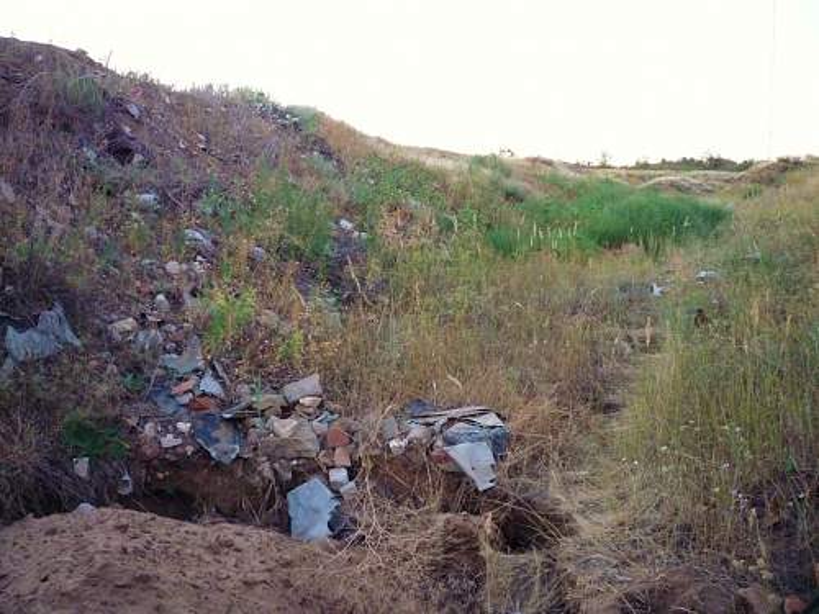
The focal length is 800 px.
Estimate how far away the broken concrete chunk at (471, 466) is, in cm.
332.2
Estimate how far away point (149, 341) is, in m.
3.844
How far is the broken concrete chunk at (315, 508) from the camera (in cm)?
313.5
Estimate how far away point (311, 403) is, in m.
3.680
